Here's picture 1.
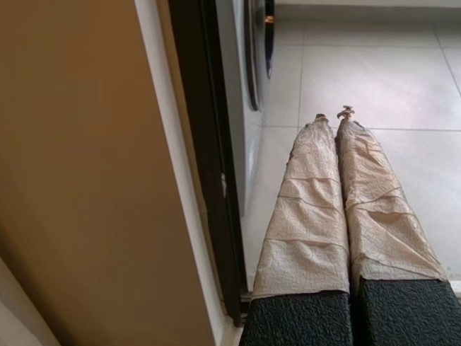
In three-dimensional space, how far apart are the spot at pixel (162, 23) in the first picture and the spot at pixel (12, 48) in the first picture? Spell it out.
five inches
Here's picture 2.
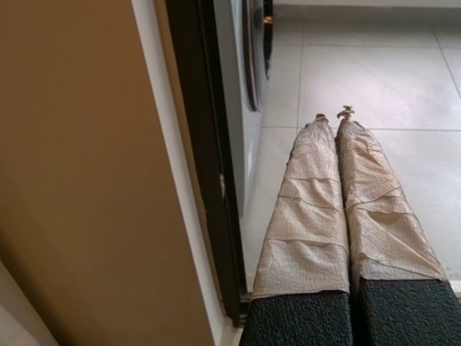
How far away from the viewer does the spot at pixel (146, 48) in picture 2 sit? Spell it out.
seventeen inches
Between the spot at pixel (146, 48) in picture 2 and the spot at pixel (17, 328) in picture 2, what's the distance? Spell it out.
sixteen inches
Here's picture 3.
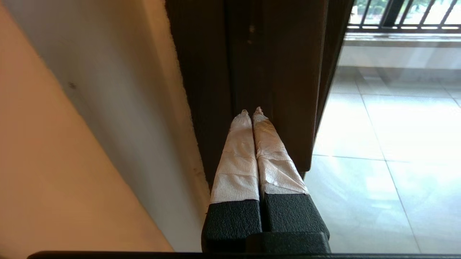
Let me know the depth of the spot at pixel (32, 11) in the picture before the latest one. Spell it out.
sixteen inches
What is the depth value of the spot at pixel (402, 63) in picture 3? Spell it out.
sixty-three inches
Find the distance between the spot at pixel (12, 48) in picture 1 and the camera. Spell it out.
seventeen inches
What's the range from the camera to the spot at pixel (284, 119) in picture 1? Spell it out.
sixty-one inches
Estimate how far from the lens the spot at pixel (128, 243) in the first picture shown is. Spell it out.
twenty-four inches
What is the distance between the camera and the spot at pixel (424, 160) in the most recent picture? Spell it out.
forty-seven inches
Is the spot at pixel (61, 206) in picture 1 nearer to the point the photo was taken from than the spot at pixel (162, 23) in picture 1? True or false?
false
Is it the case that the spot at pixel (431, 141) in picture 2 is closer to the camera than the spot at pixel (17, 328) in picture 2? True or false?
false
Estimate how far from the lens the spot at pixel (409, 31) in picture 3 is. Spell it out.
sixty-two inches
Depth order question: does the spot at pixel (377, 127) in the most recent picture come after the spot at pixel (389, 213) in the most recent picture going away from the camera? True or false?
true
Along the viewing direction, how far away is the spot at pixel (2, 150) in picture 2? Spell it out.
twenty inches
